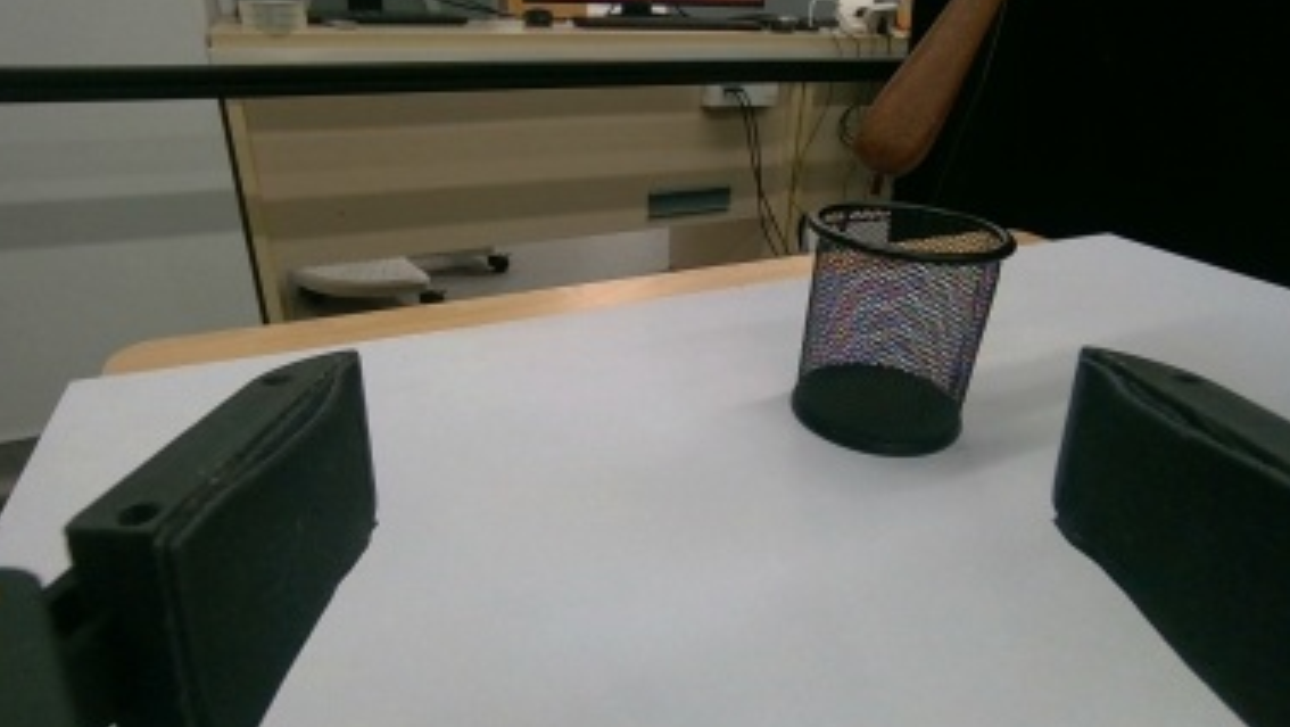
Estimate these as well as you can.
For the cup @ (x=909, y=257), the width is 0.074 metres.
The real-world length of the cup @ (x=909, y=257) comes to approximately 0.122 metres.
